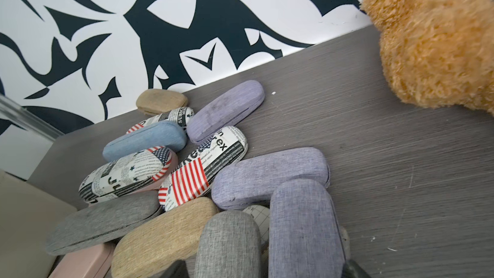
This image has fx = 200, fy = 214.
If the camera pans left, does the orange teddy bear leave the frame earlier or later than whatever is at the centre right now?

earlier

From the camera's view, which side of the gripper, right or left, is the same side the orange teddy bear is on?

right

